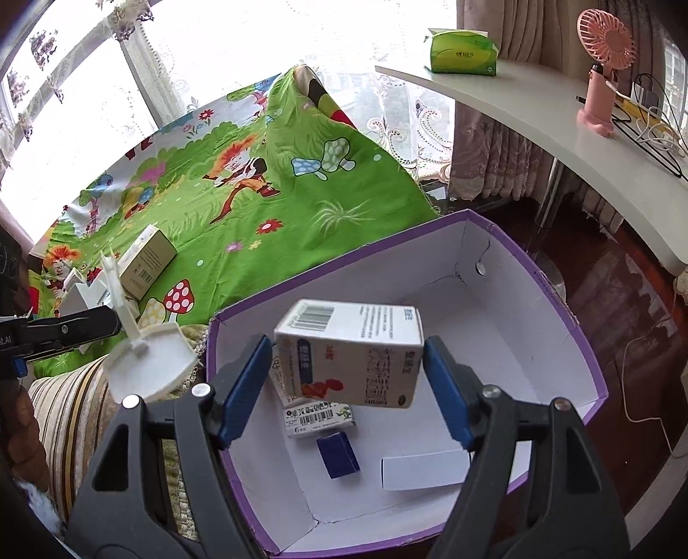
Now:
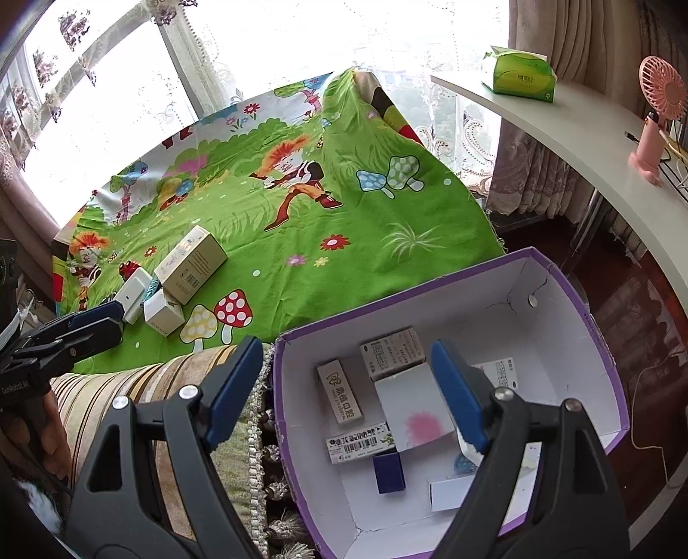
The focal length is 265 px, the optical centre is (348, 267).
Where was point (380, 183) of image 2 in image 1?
[314, 168]
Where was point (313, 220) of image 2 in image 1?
[253, 209]
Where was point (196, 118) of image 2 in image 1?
[155, 128]
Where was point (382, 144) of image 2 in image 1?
[316, 131]
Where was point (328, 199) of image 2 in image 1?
[268, 189]
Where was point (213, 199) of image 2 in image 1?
[170, 203]
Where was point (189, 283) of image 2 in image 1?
[143, 278]
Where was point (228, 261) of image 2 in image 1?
[177, 255]
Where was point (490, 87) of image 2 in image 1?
[429, 68]
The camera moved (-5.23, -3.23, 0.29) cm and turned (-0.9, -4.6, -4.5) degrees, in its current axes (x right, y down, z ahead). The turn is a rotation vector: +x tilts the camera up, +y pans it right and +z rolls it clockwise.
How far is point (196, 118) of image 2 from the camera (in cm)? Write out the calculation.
In image 1: (155, 128)
Lens distortion: too large to triangulate
Depth ≈ 58.3 cm
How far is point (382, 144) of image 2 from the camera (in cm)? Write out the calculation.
In image 1: (316, 131)
Lens distortion: too large to triangulate
Depth ≈ 35.6 cm
